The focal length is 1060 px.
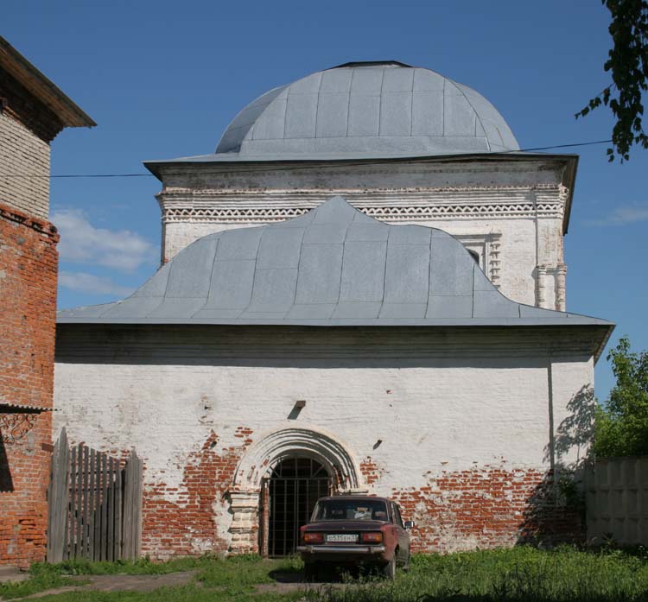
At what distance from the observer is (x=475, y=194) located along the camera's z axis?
66.8 feet

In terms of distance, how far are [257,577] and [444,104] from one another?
12.7m

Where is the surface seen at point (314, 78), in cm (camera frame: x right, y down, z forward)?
(-22, -485, 2297)

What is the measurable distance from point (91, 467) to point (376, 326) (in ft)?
14.2

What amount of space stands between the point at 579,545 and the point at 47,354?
7.43 metres

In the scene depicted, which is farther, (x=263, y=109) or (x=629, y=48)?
(x=263, y=109)

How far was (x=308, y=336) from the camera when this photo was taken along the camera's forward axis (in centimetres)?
1504

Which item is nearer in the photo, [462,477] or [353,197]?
[462,477]

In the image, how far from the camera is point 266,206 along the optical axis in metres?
20.9

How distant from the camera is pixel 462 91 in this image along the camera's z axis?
22.3 meters

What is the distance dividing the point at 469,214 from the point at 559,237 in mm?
1752

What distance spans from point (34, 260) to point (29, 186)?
3.06 feet

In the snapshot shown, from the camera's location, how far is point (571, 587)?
957cm

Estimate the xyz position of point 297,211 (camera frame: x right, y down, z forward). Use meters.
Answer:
(-0.52, -1.77, 20.75)

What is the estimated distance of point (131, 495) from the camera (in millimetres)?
14414

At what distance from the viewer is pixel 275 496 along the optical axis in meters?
16.7

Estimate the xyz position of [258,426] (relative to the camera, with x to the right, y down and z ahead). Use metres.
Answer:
(-0.92, 1.76, 14.84)

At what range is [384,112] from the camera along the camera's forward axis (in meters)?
21.9

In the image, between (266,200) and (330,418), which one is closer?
(330,418)

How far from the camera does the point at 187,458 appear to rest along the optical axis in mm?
14805

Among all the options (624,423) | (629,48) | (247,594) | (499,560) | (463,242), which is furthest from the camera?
(624,423)

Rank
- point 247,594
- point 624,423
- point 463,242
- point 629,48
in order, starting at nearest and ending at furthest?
point 629,48 < point 247,594 < point 463,242 < point 624,423

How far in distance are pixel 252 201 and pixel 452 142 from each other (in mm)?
4222
